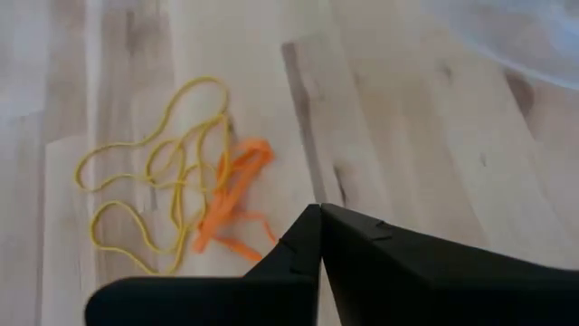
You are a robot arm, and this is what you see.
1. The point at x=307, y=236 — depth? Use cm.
7.3
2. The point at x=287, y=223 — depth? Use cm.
19.0
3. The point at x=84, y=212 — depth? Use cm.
22.9
